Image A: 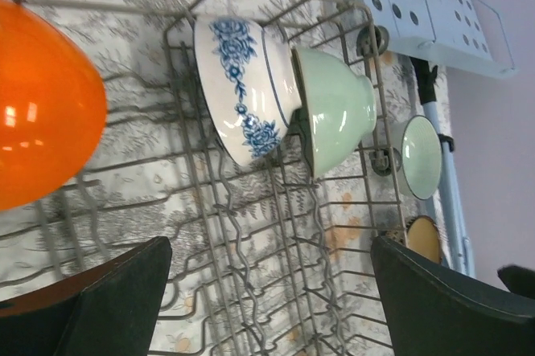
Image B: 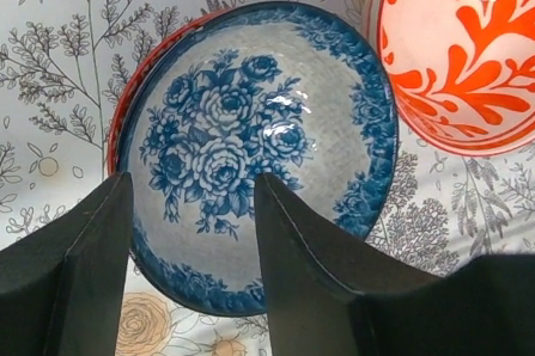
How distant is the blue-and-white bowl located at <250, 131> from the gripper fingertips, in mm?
About 88 mm
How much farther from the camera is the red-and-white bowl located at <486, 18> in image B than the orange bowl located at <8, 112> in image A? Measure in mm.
104 mm
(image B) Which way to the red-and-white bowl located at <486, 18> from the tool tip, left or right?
Right
